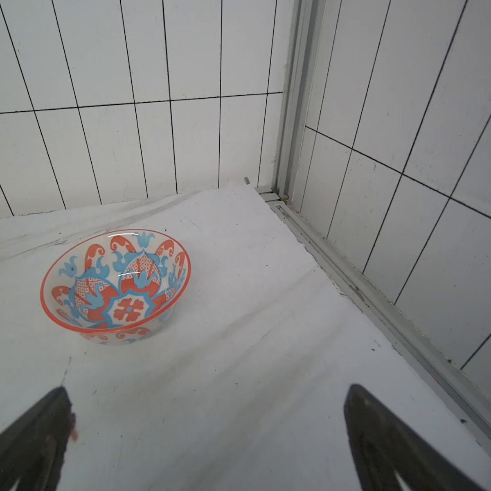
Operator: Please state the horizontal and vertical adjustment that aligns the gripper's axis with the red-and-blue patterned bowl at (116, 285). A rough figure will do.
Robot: 4 inches to the left and 3 inches down
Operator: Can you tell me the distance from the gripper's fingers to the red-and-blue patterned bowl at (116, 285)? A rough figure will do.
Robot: around 8 inches
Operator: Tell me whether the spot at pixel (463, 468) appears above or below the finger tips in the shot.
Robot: below
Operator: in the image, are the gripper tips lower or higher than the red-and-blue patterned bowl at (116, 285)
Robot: lower
